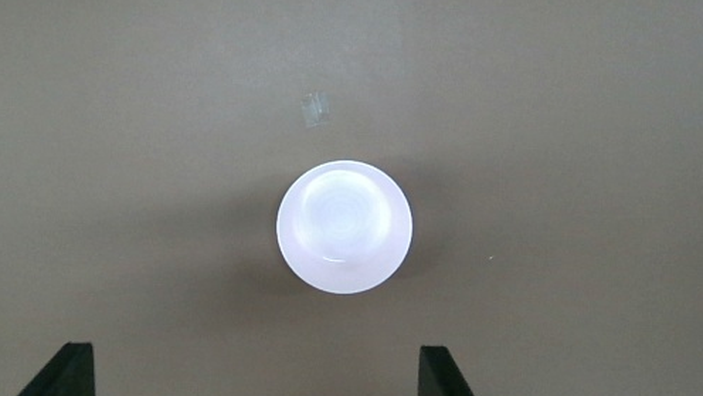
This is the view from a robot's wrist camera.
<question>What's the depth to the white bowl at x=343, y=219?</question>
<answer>I'd estimate 52.8 centimetres.</answer>
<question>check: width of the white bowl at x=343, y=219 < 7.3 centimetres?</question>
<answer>no</answer>
